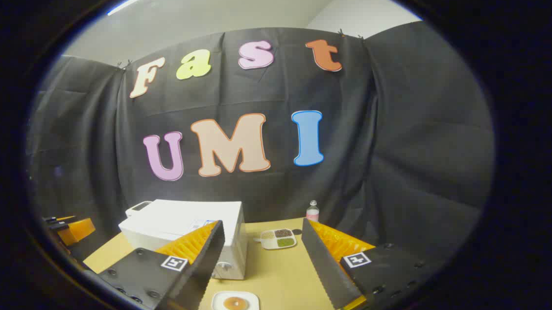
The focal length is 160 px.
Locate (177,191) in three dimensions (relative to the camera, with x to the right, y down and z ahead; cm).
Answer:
(-53.3, 23.1, 70.5)

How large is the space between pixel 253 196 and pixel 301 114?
1.677 feet

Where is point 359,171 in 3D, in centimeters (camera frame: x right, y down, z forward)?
(47.8, 10.6, 79.4)

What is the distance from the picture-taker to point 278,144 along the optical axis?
72.1 centimetres

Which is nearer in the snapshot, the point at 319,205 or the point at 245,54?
the point at 245,54

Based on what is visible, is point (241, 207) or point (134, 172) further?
point (134, 172)

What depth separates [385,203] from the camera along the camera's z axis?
0.641m

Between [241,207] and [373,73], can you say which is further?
[373,73]

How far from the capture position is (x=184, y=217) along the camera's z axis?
1.399ft

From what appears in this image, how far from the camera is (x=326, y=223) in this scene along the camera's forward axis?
0.831 m

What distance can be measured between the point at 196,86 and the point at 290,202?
83.8 centimetres

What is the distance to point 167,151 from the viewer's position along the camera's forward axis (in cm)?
67.0

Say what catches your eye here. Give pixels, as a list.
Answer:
- small clear bottle (313, 210)

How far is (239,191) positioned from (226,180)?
9.3 centimetres

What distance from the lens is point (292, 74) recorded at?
670 millimetres

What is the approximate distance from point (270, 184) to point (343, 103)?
0.609 m

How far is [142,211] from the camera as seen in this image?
404 mm

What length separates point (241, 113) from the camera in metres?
0.679
